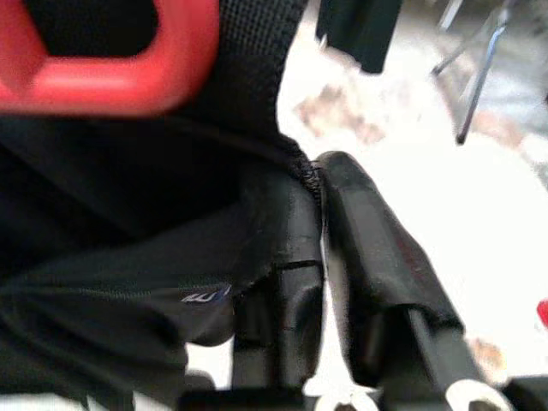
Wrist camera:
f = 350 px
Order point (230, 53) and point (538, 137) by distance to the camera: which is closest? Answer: Point (230, 53)
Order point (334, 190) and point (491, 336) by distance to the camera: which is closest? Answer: Point (334, 190)
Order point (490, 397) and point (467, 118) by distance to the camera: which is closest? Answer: Point (490, 397)
